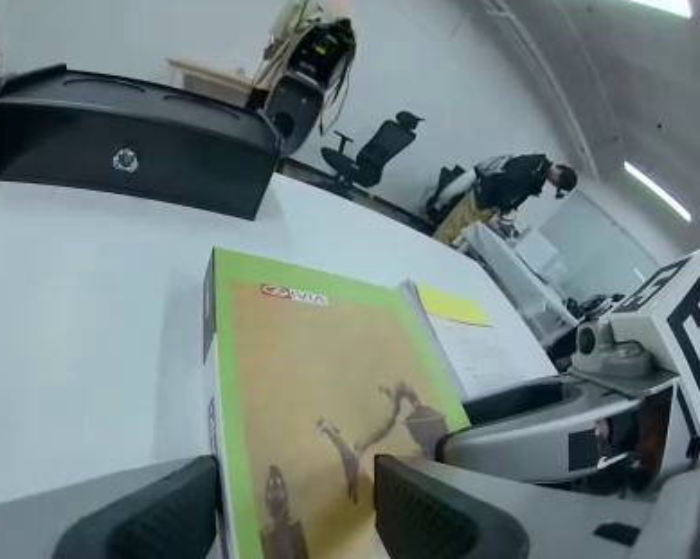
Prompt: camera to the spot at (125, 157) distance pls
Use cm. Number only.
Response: 15.5

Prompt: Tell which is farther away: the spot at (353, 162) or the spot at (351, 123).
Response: spot at (351, 123)

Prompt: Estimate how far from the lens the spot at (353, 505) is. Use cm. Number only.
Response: 8.2

